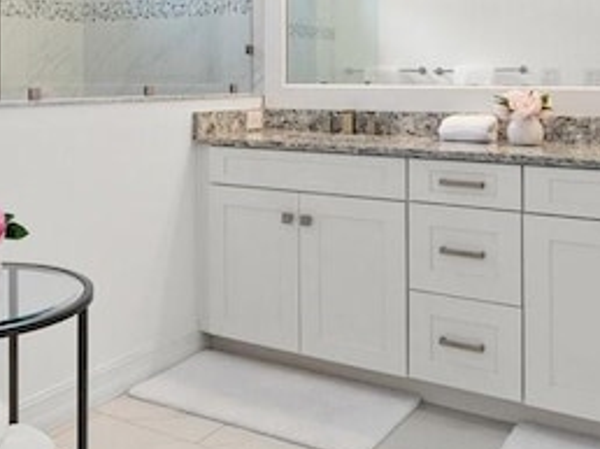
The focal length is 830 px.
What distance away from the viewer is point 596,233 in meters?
2.46

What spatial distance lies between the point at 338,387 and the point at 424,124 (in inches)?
40.4

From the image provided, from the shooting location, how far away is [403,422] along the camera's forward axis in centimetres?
273

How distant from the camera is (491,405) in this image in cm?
276

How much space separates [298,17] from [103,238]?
136cm

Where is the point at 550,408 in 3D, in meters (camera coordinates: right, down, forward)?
(0.70, 0.51, 2.60)

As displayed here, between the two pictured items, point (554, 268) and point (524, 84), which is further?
point (524, 84)

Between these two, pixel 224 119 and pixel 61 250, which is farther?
pixel 224 119

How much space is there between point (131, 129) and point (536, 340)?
142 centimetres

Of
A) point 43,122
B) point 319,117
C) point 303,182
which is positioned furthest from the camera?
point 319,117

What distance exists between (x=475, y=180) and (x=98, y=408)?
1.38 metres

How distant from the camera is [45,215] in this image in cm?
247

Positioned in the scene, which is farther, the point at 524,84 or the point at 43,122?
the point at 524,84

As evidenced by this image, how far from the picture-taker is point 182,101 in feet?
10.0

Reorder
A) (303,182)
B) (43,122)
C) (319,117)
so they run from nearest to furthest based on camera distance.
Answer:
(43,122) < (303,182) < (319,117)

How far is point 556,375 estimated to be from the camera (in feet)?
8.43

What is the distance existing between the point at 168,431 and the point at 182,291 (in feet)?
2.11

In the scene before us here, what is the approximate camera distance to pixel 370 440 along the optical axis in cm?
257

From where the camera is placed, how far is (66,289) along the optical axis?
1.81 m

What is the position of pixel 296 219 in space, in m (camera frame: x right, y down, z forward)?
(-0.02, -0.02, 2.93)

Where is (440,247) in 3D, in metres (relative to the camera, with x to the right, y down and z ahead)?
(0.42, 0.06, 2.69)

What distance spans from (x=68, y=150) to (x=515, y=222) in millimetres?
1360

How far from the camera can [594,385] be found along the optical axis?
8.27ft
